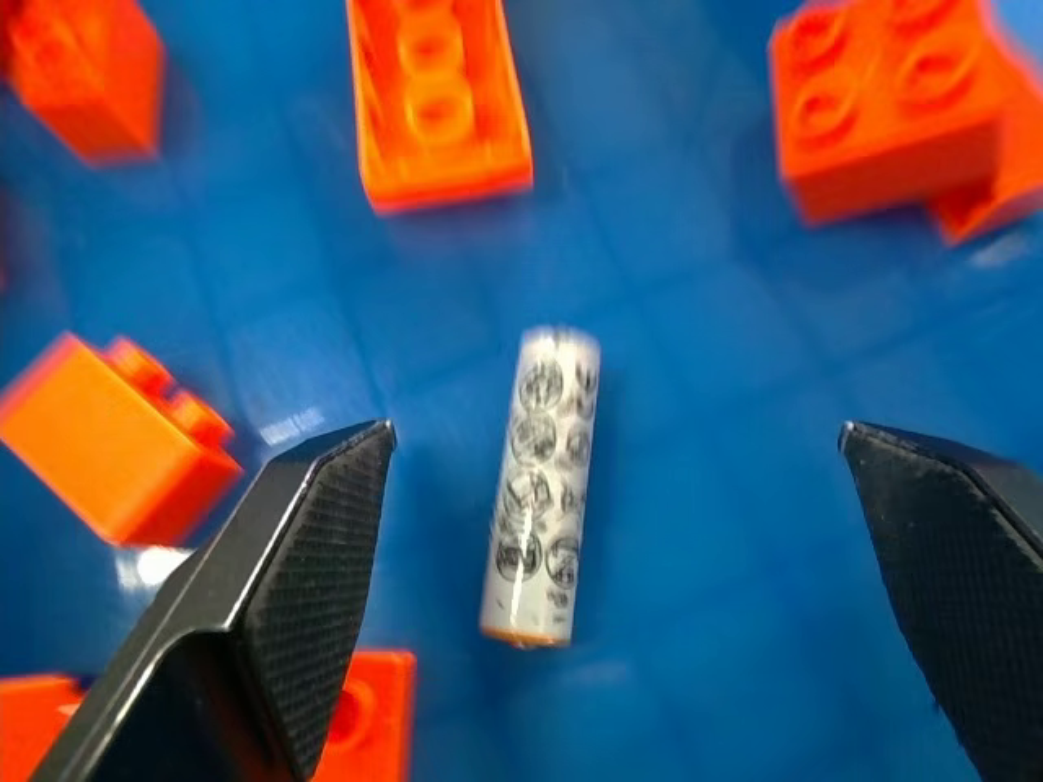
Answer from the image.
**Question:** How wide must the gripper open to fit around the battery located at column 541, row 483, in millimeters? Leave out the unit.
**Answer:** 14

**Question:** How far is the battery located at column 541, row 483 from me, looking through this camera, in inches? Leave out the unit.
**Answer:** 4.0

